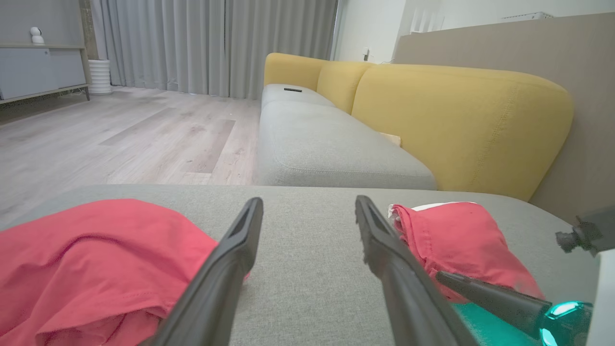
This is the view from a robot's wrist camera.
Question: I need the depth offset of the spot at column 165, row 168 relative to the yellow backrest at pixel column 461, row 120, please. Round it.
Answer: 19 inches

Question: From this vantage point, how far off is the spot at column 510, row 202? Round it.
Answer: 23 inches

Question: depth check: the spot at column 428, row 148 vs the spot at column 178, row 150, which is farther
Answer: The spot at column 178, row 150

